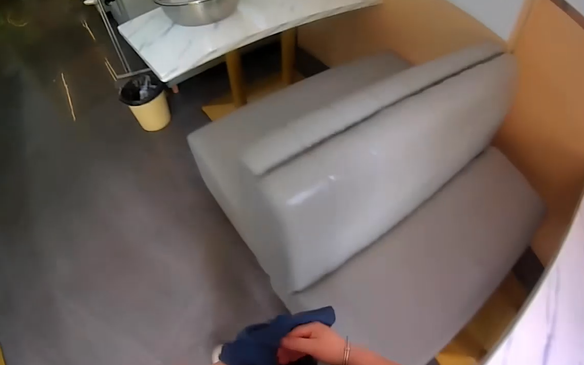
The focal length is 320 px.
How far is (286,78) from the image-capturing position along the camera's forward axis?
1.752 metres

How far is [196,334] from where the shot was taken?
1136mm

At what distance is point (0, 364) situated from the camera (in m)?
0.821

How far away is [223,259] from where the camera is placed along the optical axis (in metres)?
1.334

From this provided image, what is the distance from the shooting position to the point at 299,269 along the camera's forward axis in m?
0.812

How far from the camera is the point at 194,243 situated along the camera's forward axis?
4.468 feet

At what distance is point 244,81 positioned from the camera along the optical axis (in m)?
1.674

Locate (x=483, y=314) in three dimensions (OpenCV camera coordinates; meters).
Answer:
(0.950, 0.576, 1.218)

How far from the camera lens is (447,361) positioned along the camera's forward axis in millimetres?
1121

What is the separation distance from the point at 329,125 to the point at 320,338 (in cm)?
42.7

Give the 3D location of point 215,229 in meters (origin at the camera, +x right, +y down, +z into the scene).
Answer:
(-0.353, 0.217, 1.419)

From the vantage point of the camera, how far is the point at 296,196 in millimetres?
616

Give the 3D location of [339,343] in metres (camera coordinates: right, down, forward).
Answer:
(0.077, 0.231, 0.416)
